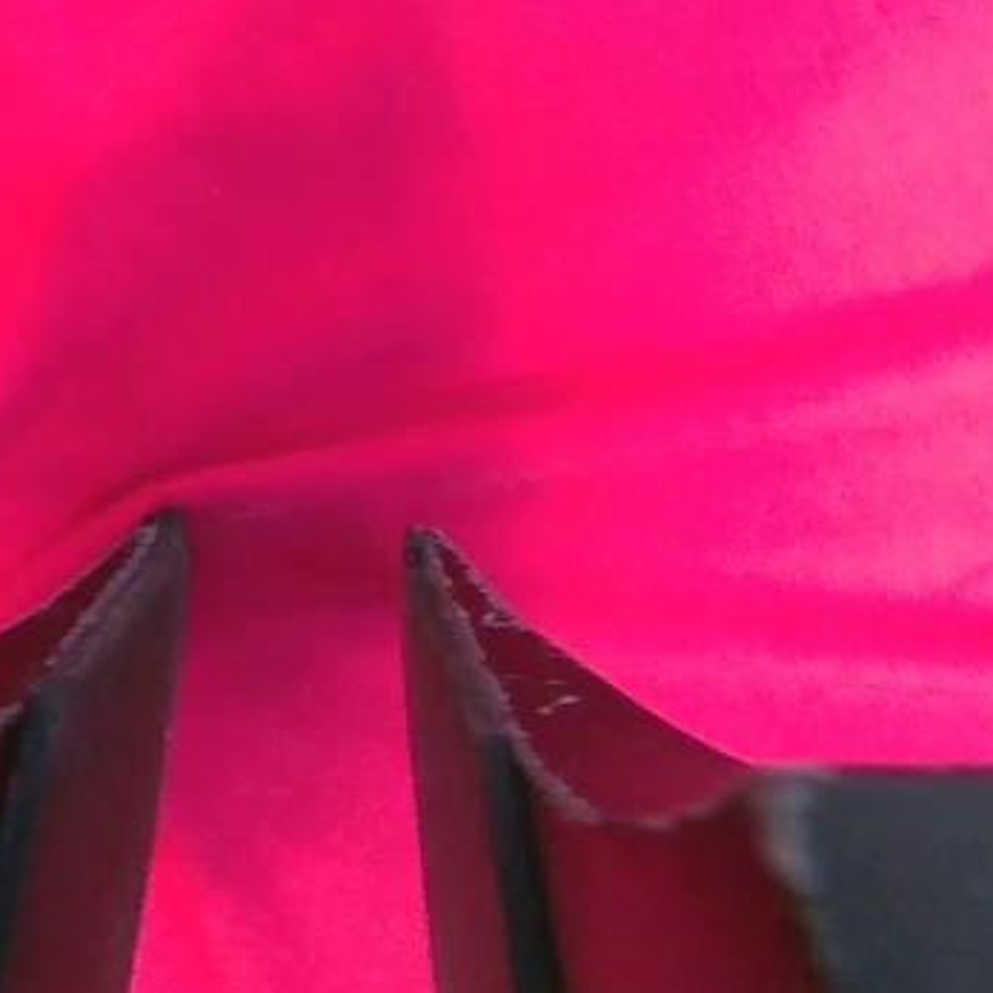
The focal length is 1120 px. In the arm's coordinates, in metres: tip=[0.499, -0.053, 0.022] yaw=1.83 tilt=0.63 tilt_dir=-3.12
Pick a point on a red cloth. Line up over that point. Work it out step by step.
Red cloth: at (665, 164)
Spot straight below the gripper: (285, 537)
Error right in the picture ~ 0.050 m
Error up in the picture ~ 0.051 m
Picture right, in the arm's axes = (cos(yaw), sin(yaw)) = (cos(1.83), sin(1.83)) = (-0.256, 0.967)
Picture up, in the arm's axes = (-sin(yaw), cos(yaw)) = (-0.967, -0.256)
Move = error right * picture right + error up * picture up = 0.050 * (-0.256, 0.967) + 0.051 * (-0.967, -0.256) = (-0.062, 0.035) m
Target = tip + move = (0.499, -0.053) + (-0.062, 0.035) = (0.437, -0.018) m
Distance to move = sqrt((-0.062)**2 + 0.035**2) = 0.071 m
Already lined up (within 0.02 m)? 0.071 >= 0.02, so no
